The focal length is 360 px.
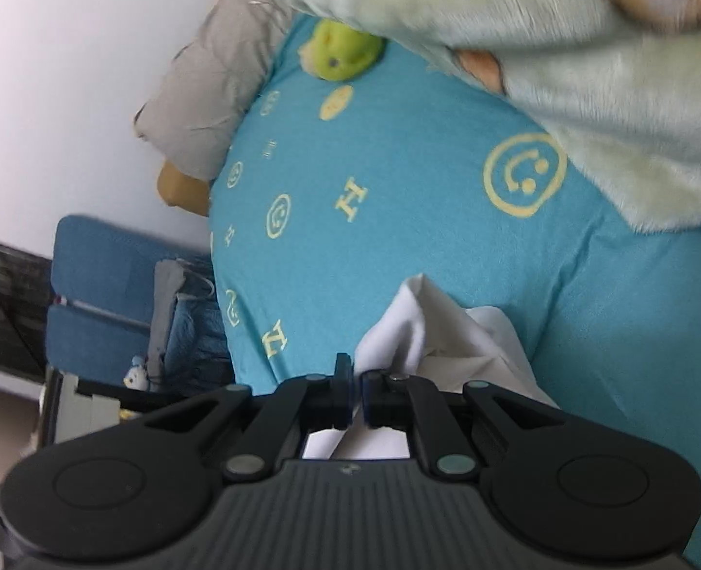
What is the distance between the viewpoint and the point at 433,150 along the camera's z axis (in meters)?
0.317

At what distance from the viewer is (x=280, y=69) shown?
0.805 meters

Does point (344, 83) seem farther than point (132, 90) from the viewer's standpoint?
No

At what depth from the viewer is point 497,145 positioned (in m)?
0.262

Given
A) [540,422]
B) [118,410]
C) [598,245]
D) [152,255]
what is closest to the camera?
[540,422]

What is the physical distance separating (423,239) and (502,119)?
12.8 centimetres

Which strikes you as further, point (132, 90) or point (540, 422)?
point (132, 90)

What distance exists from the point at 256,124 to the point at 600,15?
0.864 meters

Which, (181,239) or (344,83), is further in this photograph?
(181,239)

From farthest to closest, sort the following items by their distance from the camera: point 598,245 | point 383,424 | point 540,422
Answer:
point 598,245, point 383,424, point 540,422

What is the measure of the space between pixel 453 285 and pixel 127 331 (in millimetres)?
1474

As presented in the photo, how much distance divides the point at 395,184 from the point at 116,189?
1150 millimetres

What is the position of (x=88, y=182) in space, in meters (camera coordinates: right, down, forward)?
(-0.928, -0.356, 0.992)

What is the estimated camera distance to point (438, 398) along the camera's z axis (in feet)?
0.282

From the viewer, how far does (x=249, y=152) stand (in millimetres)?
791

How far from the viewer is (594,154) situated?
0.168m

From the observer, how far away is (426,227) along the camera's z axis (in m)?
0.296

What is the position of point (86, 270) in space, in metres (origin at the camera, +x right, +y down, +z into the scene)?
(-1.010, -0.050, 1.113)

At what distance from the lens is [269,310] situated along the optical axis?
0.498 m

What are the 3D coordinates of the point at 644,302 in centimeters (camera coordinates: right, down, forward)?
(15.8, 1.1, 14.6)

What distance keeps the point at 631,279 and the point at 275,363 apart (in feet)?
1.272

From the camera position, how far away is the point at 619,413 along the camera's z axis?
143 millimetres

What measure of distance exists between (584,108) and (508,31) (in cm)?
5.3
